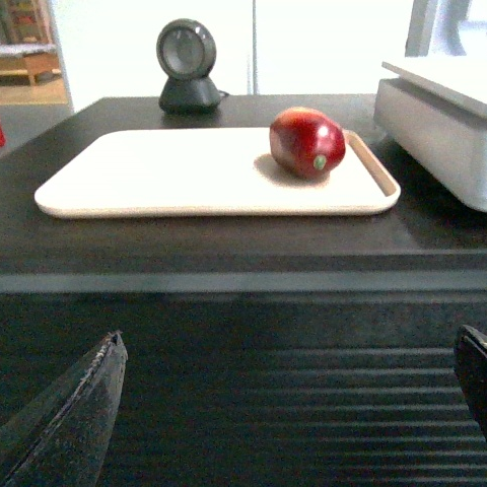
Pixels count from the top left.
1. Where do I need to move, side to side and up and down, to be pointing at the white scale? Use cm.
right: 15.4 cm, up: 0.5 cm
2. If I'm looking through this camera, how far away is the white scale? Use cm.
28.5 cm
